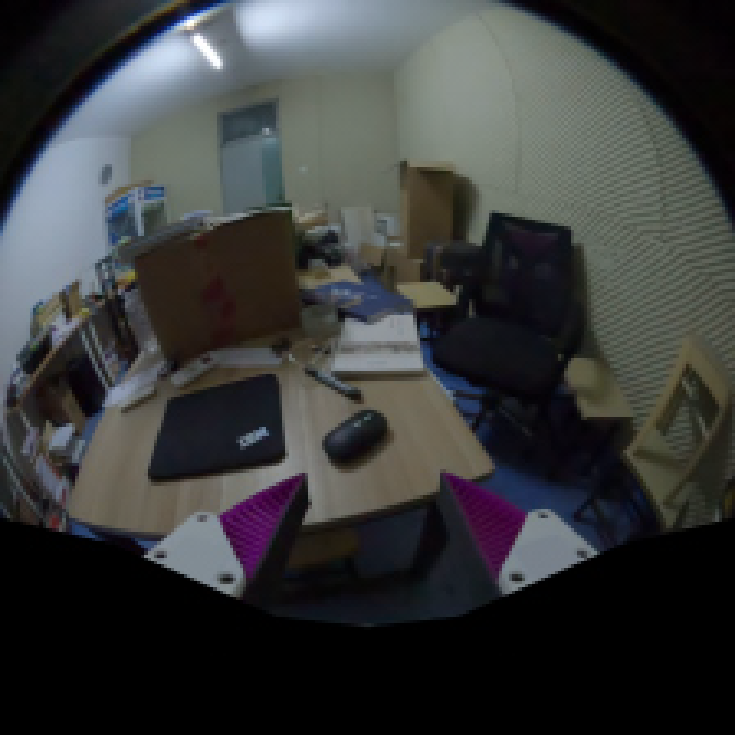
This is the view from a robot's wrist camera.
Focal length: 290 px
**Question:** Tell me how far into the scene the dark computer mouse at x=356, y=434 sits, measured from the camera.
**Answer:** 37.8 centimetres

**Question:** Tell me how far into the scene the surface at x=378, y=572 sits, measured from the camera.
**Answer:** 75.9 centimetres

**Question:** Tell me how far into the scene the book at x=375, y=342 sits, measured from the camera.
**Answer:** 60.3 centimetres

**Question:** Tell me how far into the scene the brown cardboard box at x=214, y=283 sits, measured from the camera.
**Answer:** 59.1 centimetres

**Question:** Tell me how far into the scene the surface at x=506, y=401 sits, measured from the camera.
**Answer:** 136.6 centimetres

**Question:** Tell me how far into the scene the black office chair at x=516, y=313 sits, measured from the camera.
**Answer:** 121.1 centimetres

